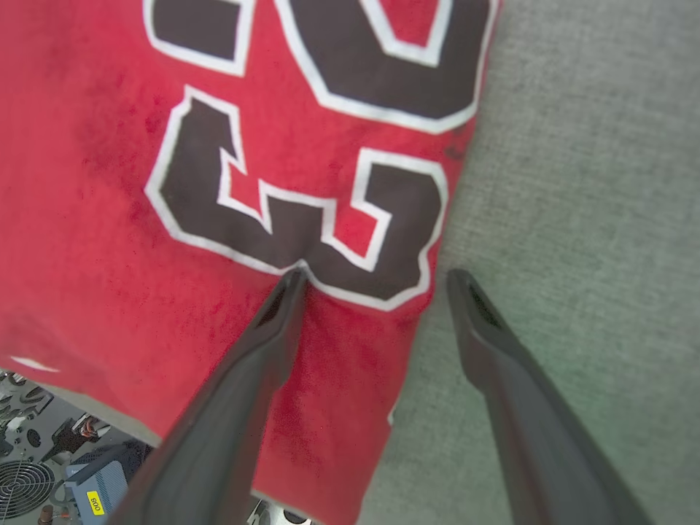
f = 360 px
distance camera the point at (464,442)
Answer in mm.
108
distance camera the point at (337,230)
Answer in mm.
95
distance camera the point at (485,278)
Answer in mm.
96
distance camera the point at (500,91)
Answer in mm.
86
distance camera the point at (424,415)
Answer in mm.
110
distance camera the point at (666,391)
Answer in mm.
89
